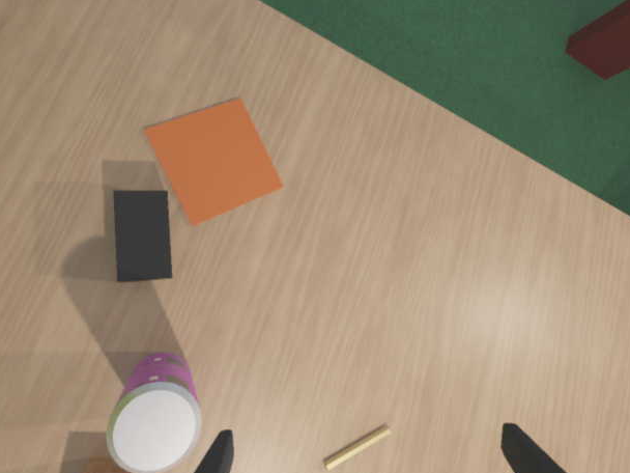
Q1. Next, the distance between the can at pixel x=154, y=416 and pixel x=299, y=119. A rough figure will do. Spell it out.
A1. thirteen inches

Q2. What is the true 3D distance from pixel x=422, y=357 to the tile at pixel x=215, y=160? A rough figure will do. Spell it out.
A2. twelve inches

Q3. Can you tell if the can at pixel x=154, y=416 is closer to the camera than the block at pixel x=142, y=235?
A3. yes

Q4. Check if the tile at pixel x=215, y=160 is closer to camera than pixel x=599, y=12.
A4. yes

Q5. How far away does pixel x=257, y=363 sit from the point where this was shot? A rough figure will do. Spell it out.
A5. sixteen inches

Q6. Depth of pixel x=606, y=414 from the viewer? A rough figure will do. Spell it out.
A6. twenty-one inches

